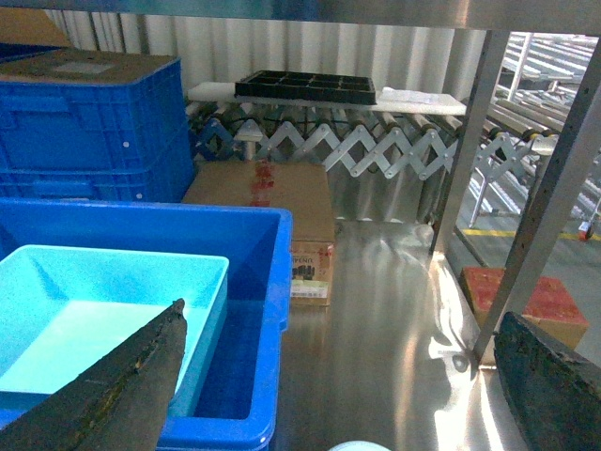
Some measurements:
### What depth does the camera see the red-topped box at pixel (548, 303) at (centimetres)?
106.1

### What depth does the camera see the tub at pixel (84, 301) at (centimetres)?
61.0

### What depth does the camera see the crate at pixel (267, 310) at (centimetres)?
38.2

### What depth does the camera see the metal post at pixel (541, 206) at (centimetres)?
60.4

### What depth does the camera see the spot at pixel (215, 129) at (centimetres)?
118.4

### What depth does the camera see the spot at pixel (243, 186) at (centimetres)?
102.7

